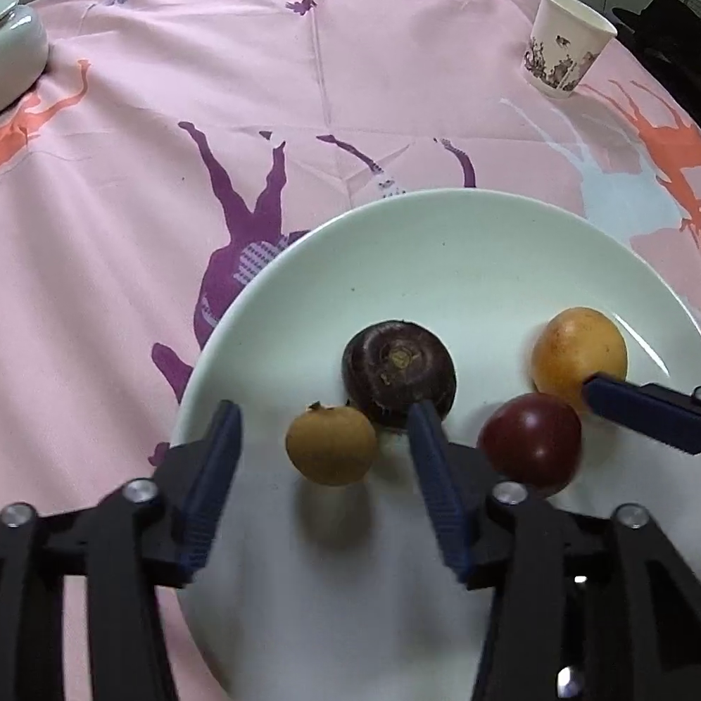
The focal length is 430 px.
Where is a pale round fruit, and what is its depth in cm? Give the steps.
Pixel: (332, 444)
Edge pixels: (286, 440), (377, 450)
Apparent size = sqrt((377 - 286)^2 + (450 - 440)^2) = 92 px
True size: about 3.0 cm
Depth = focal length * true size / apparent size = 430 * 3.0 / 92 = 14.0 cm
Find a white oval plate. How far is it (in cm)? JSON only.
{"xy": [329, 616], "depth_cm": 12.1}
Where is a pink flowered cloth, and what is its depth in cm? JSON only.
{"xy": [12, 301], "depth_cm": 17.8}
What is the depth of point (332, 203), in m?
0.22
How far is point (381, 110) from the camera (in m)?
0.27
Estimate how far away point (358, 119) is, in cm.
26.2
